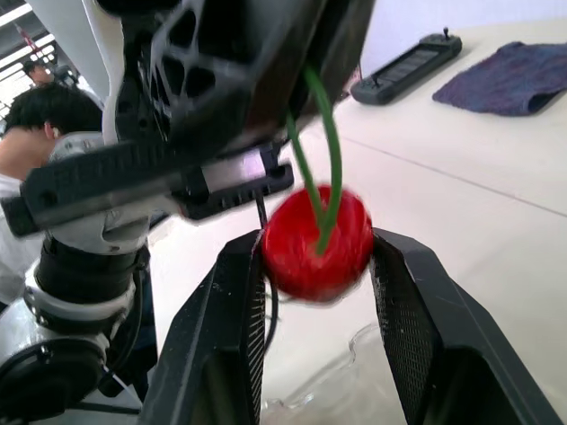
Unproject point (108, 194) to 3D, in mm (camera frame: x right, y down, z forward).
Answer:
(-47, -5, 95)

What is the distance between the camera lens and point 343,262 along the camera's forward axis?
7.9 centimetres

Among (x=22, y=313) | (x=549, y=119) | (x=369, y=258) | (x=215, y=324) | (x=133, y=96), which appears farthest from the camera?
(x=549, y=119)

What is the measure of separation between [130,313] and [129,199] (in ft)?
0.776

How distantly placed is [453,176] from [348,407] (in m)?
0.267

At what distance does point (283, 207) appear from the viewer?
0.086 m

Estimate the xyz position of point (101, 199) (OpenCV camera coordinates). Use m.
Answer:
(-0.049, -0.003, 0.095)

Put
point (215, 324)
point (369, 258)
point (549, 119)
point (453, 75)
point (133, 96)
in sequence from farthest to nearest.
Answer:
point (453, 75), point (549, 119), point (133, 96), point (369, 258), point (215, 324)

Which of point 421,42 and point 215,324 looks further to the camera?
point 421,42

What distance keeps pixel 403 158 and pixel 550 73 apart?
0.205 meters

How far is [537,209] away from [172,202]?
0.316 metres

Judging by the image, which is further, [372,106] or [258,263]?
[372,106]

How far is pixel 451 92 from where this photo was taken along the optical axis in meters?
0.518

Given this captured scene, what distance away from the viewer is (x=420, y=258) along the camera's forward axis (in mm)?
71

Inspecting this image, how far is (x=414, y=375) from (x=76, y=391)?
0.267 metres

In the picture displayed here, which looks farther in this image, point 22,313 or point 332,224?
point 22,313

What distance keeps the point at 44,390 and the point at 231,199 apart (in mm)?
224

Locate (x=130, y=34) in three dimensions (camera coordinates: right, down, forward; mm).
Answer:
(-46, -54, 107)

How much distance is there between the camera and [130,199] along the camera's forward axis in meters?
0.100

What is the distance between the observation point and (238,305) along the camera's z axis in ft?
0.208

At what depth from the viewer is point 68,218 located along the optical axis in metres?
0.095

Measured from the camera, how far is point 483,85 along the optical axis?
487 mm

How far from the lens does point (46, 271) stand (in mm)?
227
